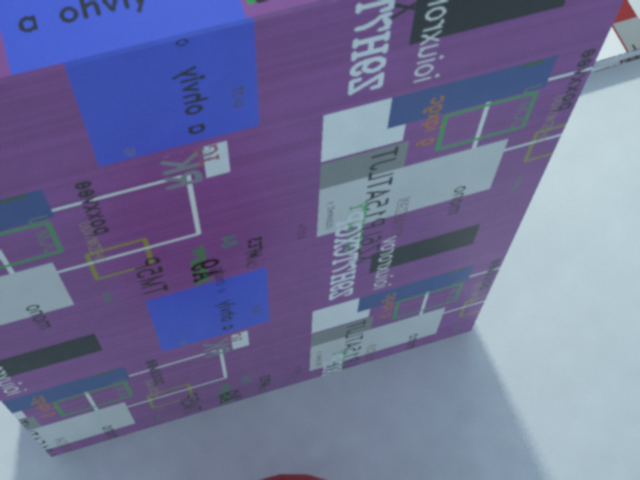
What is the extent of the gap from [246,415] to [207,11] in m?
0.291

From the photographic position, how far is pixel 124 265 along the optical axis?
326 mm

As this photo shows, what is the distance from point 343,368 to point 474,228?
0.449 feet

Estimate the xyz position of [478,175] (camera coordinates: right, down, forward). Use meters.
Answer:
(0.054, -0.022, 0.350)

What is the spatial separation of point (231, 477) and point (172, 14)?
0.294 metres

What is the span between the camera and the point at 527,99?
0.312 meters

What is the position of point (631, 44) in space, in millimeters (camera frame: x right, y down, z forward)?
(175, -110, 576)

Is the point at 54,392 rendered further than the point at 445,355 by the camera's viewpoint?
No

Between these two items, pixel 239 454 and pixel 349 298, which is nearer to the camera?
pixel 349 298

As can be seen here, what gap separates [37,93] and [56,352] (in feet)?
0.521

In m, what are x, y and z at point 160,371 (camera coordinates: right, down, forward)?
(-0.066, 0.054, 0.423)

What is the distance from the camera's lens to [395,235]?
0.373 metres

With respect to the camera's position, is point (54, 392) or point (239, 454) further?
point (239, 454)

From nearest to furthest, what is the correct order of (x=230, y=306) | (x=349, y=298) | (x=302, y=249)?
1. (x=302, y=249)
2. (x=230, y=306)
3. (x=349, y=298)

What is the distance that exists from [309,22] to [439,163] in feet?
0.335

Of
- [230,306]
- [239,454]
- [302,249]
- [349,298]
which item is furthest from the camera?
[239,454]

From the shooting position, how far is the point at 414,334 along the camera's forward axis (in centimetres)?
48.8

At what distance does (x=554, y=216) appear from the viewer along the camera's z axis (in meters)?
0.542

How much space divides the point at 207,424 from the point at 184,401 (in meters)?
0.027

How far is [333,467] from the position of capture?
0.482m

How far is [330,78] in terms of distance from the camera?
0.875 ft

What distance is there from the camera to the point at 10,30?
23.2 centimetres

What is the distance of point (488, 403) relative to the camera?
19.59 inches
